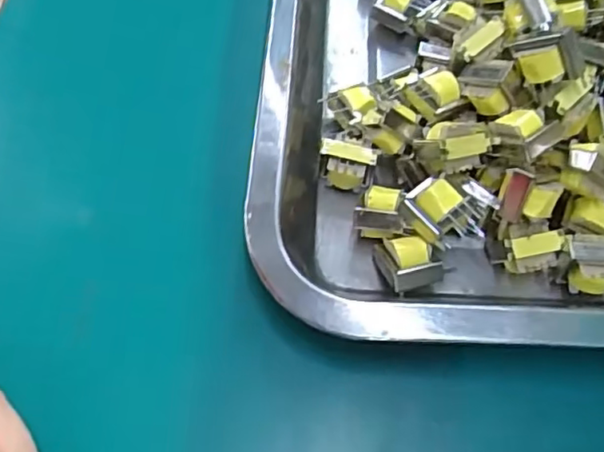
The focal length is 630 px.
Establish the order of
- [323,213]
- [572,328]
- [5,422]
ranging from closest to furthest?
[5,422]
[572,328]
[323,213]

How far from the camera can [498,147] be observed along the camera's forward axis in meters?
0.205

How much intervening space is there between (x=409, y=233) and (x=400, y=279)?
17mm

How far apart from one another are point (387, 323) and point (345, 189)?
62 mm

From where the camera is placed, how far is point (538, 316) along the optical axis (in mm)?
187

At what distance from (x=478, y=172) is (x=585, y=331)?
0.063m

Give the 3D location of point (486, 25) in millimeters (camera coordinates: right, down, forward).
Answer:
(67, -73, 226)

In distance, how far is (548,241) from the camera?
0.670 ft

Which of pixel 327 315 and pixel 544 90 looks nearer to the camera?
pixel 327 315

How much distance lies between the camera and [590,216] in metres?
0.208

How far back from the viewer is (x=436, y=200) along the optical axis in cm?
19.4

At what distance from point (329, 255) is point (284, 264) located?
30 millimetres

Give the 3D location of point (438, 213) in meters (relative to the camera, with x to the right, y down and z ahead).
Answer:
(0.042, -0.004, 0.194)

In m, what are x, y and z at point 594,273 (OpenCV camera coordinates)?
(0.092, 0.015, 0.197)

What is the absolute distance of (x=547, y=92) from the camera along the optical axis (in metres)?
0.209

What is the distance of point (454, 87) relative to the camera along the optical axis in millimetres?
224

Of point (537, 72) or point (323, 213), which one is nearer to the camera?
point (537, 72)

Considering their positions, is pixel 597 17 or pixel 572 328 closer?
pixel 572 328

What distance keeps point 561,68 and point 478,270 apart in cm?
7.2

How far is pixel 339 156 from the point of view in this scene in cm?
22.2

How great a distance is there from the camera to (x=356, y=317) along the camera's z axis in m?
0.188

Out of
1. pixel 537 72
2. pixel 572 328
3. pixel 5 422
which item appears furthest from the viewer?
pixel 537 72
